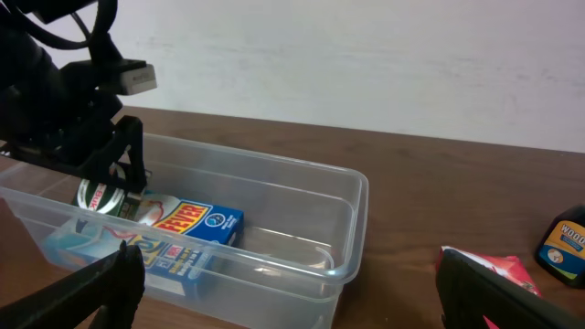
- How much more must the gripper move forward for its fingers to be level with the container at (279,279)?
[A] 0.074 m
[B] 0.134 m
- [A]
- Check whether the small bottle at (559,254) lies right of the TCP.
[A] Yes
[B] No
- [A]
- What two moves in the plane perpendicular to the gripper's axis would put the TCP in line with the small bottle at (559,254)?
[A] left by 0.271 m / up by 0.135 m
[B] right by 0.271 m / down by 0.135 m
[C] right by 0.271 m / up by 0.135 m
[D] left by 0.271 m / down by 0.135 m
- [B]
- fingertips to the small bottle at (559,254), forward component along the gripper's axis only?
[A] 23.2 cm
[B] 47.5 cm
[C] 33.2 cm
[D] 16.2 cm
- [D]
